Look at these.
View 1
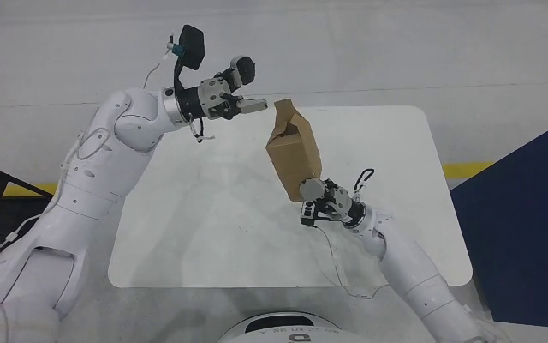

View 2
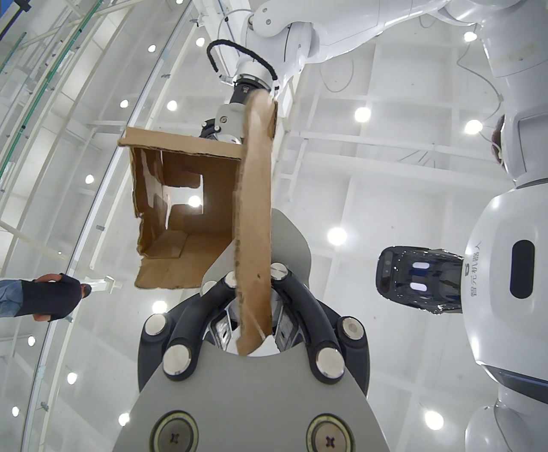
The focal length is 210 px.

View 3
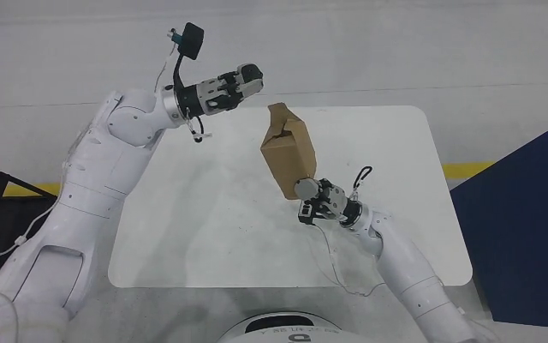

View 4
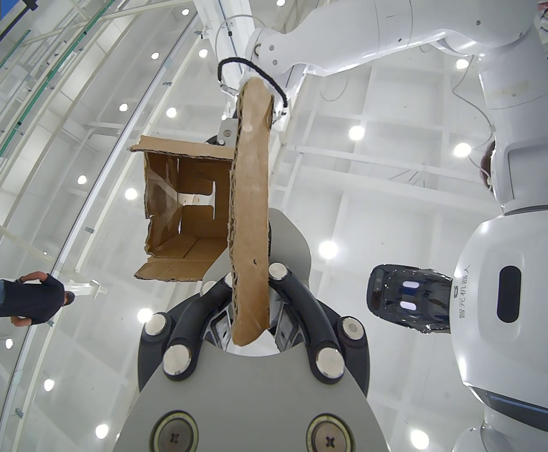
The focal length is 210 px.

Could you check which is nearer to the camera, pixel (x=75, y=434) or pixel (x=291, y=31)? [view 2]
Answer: Pixel (x=291, y=31)
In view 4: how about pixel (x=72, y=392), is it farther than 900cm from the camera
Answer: Nope
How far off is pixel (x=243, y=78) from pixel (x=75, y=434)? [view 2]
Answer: ~747cm
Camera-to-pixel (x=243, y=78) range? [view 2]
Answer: ~30cm
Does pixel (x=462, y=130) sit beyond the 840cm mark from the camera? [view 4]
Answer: Nope
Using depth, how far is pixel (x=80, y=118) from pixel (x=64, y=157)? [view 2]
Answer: ~93cm
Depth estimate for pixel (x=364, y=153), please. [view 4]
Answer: ~372cm
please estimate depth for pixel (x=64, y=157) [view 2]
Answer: ~440cm
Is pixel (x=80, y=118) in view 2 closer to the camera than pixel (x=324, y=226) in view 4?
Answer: Nope
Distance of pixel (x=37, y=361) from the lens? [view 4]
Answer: ~349cm
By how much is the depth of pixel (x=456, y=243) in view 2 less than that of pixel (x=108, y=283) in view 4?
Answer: 105cm
